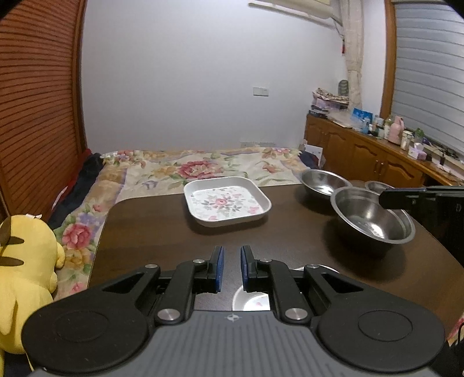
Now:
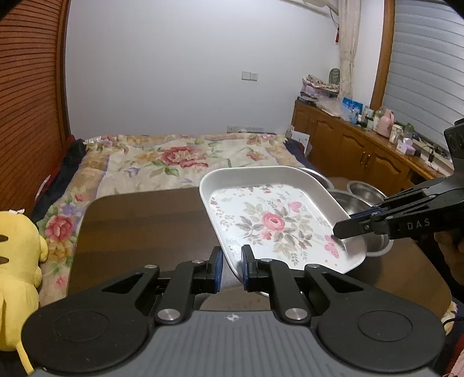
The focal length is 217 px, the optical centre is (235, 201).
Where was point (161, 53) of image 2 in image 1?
[174, 70]
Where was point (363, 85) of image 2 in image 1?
[372, 95]
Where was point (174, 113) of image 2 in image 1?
[188, 130]
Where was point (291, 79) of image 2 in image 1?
[301, 94]
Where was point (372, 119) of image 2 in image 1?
[382, 127]
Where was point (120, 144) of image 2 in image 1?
[137, 158]
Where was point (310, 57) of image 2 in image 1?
[318, 70]
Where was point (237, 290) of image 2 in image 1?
hidden
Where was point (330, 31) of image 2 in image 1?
[335, 43]
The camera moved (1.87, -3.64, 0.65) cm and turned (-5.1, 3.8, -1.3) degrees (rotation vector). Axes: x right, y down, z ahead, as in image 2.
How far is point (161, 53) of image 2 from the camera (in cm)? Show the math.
Same point in image 1: (174, 70)
Lens distortion: too large to triangulate
Estimated depth ≈ 157.3 cm
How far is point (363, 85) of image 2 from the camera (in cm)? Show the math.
Same point in image 1: (372, 95)
Lens distortion: too large to triangulate
Estimated depth ≈ 168.1 cm
